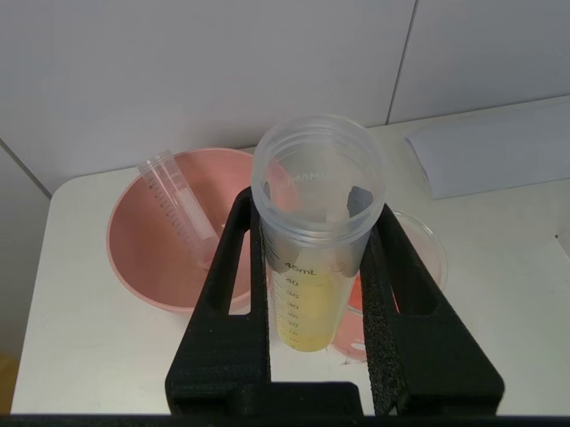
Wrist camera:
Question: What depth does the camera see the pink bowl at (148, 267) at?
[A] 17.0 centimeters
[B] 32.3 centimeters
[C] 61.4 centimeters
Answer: B

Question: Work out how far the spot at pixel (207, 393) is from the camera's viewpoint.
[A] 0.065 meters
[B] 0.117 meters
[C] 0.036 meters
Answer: A

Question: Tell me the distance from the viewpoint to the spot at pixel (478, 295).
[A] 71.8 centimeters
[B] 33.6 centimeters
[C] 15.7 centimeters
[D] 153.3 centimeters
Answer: B

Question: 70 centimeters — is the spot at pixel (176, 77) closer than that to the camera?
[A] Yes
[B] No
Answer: A

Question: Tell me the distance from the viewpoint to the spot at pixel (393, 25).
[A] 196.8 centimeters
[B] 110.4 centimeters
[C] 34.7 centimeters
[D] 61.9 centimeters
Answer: C

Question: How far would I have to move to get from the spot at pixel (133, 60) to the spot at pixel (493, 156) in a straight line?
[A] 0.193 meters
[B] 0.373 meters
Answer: B

